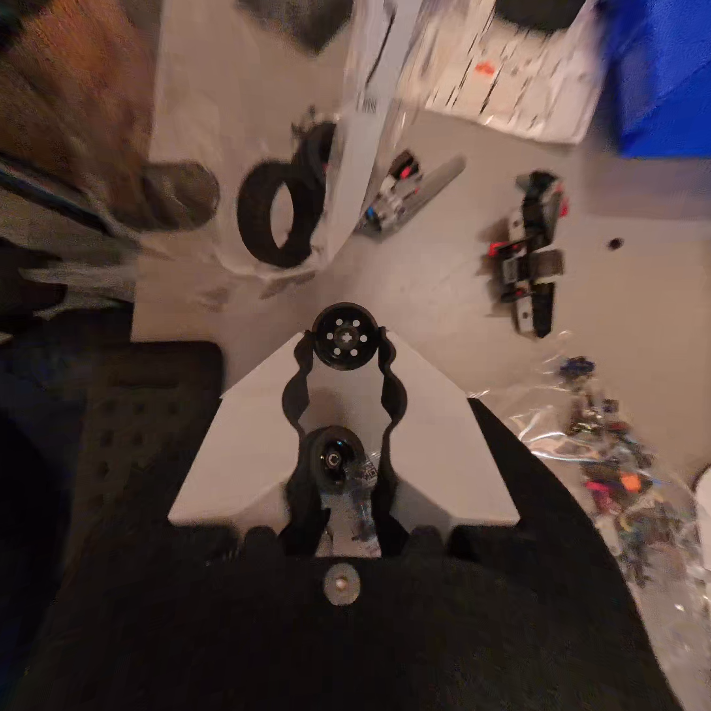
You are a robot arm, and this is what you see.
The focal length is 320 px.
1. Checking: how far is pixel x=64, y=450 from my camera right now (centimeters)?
Roughly 31.2 cm.
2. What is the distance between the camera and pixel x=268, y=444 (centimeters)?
Approximately 7.7 cm.
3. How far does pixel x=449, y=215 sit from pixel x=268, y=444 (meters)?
approx 0.244 m
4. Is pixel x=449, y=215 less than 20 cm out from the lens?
nope
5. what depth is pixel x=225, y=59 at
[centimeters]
Close to 28.5 cm.
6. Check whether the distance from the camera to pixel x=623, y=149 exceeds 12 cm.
yep
